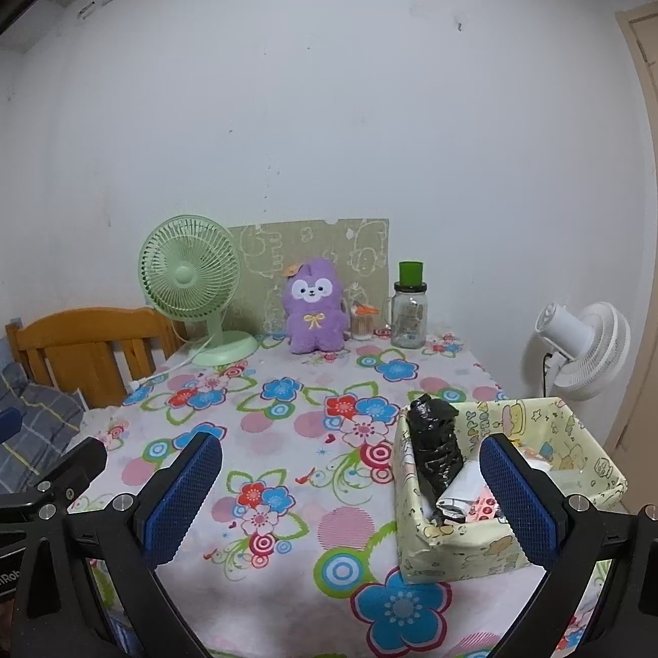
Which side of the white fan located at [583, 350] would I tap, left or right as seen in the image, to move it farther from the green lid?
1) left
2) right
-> 1
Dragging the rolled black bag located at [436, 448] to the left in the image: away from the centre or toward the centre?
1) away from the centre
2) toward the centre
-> 2
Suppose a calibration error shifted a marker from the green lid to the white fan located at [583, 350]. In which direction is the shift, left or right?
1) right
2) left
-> 1
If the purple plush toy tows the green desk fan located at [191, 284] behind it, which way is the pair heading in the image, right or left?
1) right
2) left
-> 1
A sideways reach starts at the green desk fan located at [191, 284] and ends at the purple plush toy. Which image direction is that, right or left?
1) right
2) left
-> 1
